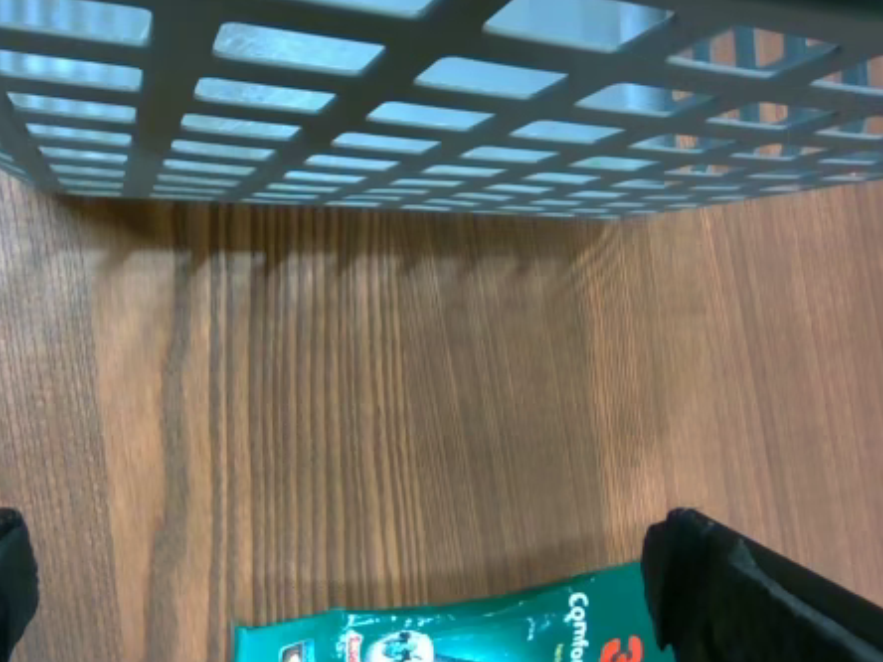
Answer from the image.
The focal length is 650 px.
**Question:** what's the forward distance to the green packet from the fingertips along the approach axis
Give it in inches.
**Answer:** 6.5 inches.

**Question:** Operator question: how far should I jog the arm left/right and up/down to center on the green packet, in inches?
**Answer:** 4.7 inches right, 9.0 inches down.

